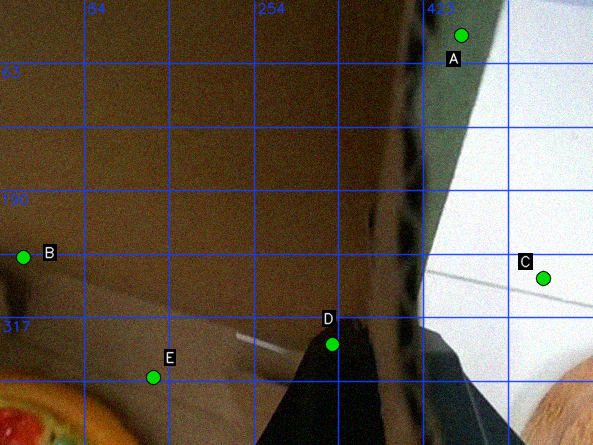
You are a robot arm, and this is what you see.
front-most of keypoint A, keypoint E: Keypoint A
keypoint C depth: 300 millimetres
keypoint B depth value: 233 millimetres
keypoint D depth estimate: 83 millimetres
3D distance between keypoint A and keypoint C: 258 millimetres
